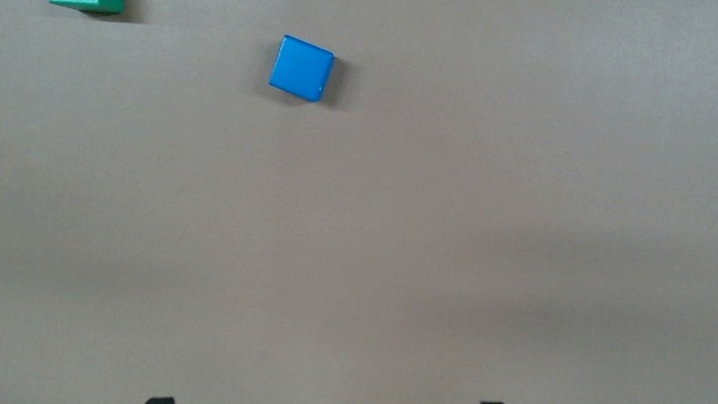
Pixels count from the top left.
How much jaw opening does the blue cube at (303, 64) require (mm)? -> 52
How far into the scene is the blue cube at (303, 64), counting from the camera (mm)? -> 491
